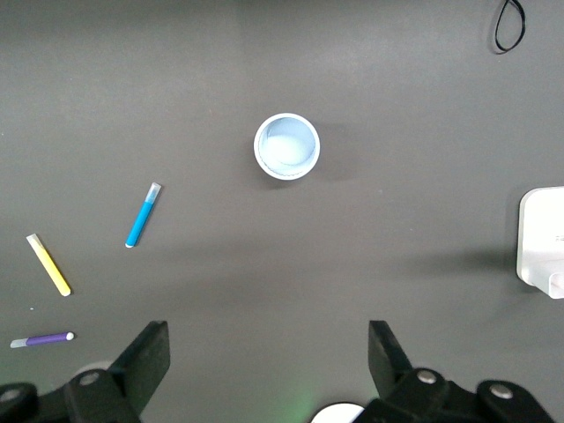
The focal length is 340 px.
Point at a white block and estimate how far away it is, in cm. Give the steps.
Position in the image: (542, 242)
Opposite edges: (540, 189), (540, 289)
Span in the image = 289 - 189 = 100 px
Real span ≈ 15.9 cm
Depth = focal length × real span / span in the image = 340 × 15.9 / 100 = 54.1 cm
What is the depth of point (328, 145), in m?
0.558
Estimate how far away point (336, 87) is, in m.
0.535
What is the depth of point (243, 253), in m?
0.617
